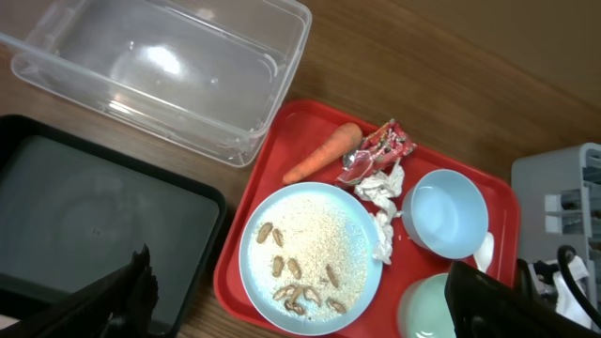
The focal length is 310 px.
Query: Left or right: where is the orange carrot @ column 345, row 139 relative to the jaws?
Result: Right.
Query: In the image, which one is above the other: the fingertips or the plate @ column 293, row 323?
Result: The fingertips.
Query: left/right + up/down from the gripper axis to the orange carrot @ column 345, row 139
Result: Right by 60 mm, then down by 73 mm.
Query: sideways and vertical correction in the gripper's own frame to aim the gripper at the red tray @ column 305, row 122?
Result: Right by 6 mm, then down by 62 mm.
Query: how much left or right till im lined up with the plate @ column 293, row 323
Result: Left by 9 mm.
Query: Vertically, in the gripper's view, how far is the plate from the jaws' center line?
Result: Down by 254 mm.
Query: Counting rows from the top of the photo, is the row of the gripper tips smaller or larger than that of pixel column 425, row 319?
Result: Smaller.
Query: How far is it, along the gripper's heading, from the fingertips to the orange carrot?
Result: 320 mm.
